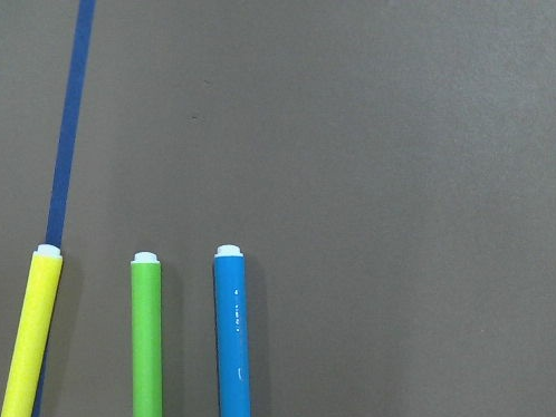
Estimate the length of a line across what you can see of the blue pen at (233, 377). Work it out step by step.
Real size ≈ 1.5 cm
Edge pixels: (219, 378), (248, 377)
Size in pixels = √((248 − 219)² + (378 − 377)²) = 29 px
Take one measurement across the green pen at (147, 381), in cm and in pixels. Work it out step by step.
Real size ≈ 1.4 cm
Edge pixels: (133, 381), (161, 381)
Size in pixels = 161 − 133 = 28 px
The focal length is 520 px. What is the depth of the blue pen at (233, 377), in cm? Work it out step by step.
Distance from the camera = focal length × real size ÷ size in pixels = 520 × 1.5 ÷ 29 = 26.9 cm
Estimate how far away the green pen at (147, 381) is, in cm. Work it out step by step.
Distance from the camera = focal length × real size ÷ size in pixels = 520 × 1.4 ÷ 28 = 26.0 cm
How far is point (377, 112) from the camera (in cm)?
27.1
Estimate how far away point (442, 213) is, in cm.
26.2
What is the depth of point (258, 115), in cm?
28.1
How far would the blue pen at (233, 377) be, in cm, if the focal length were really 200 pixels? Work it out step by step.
Distance from the camera = focal length × real size ÷ size in pixels = 200 × 1.5 ÷ 29 = 10.3 cm
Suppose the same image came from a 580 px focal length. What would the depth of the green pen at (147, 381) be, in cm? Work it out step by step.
Distance from the camera = focal length × real size ÷ size in pixels = 580 × 1.4 ÷ 28 = 29.0 cm
